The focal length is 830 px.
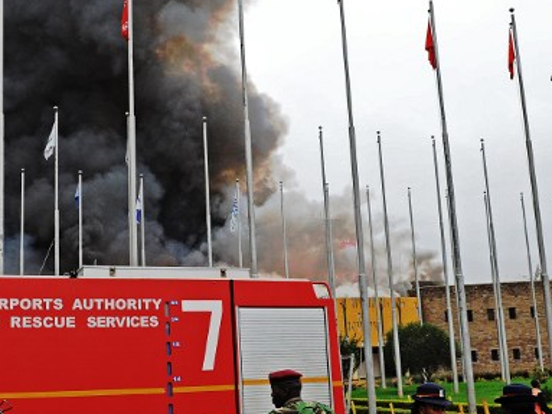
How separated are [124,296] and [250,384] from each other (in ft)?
6.57

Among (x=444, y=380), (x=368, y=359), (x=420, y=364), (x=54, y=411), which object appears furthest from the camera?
(x=444, y=380)

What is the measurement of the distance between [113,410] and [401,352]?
39.4m

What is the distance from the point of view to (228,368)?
35.2 feet

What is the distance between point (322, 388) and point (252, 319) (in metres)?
1.35

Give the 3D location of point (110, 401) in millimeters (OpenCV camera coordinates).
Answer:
(-2064, 2425, 10131)

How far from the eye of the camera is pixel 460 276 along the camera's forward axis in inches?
974

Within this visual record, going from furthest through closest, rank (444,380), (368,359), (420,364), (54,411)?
(444,380) > (420,364) > (368,359) > (54,411)

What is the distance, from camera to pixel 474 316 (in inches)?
2653

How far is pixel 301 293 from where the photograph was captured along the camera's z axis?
1143 centimetres

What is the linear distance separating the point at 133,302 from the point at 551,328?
19.3 meters

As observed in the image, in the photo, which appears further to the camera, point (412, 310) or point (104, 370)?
point (412, 310)

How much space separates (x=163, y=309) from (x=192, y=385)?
1041 millimetres

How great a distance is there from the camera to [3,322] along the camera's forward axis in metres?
9.86

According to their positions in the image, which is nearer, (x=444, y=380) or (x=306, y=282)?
(x=306, y=282)

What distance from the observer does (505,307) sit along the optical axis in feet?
224

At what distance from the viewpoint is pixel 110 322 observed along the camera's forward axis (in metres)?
10.3

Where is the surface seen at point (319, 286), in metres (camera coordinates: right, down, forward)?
(0.59, 1.11, 11.60)

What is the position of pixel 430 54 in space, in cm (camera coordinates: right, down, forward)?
(446, -445, 2462)

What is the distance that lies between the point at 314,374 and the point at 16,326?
4017 millimetres

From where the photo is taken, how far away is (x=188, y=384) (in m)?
10.5

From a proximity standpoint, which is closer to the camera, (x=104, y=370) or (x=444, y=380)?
(x=104, y=370)

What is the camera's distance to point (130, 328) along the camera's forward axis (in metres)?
10.4
